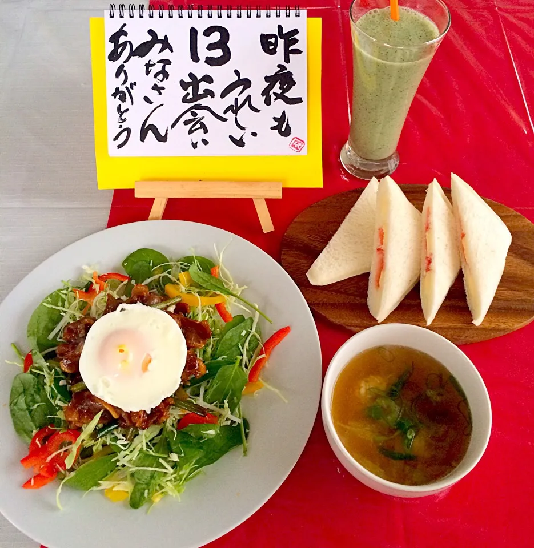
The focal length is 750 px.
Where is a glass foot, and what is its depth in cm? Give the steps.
Position in the image: (367, 165)
Opposite edges: (341, 160), (396, 168)
Span in pixels = √((396 - 341)² + (168 - 160)²) = 56 px
Actual span ≈ 5.8 cm
Distance from the camera = focal length · actual span / span in pixels = 750 · 5.8 / 56 = 77.7 cm
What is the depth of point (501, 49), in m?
0.895
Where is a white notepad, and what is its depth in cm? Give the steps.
Position in the image: (205, 83)
Opposite edges: (106, 83), (306, 86)
Span in pixels = √((306 - 106)² + (86 - 83)²) = 200 px
Actual span ≈ 18.7 cm
Distance from the camera = focal length · actual span / span in pixels = 750 · 18.7 / 200 = 70.1 cm
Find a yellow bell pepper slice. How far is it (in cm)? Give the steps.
Position in the image: (192, 297)
Opposite edges: (165, 290), (225, 301)
Span in pixels = √((225 - 165)² + (301 - 290)²) = 61 px
Actual span ≈ 5.4 cm
Distance from the camera = focal length · actual span / span in pixels = 750 · 5.4 / 61 = 66.4 cm
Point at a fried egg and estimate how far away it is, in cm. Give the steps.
Position in the image: (133, 358)
Opposite edges: (97, 397), (171, 317)
Span in pixels = √((171 - 97)² + (397 - 317)²) = 109 px
Actual span ≈ 8.7 cm
Distance from the camera = focal length · actual span / span in pixels = 750 · 8.7 / 109 = 59.9 cm
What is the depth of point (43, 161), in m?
0.826
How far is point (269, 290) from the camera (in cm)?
66.7
